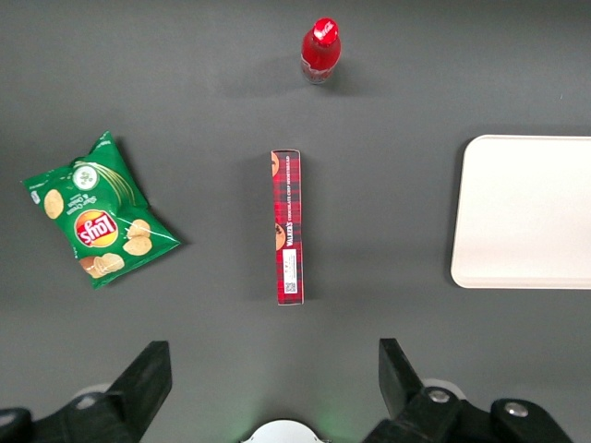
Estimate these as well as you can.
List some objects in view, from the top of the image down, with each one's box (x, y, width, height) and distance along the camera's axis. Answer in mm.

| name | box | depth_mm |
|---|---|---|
| red bottle | [301, 18, 40, 66] | 409 |
| green chip bag | [24, 131, 156, 158] | 512 |
| white tray | [451, 135, 140, 154] | 590 |
| red cookie box | [271, 150, 33, 155] | 493 |

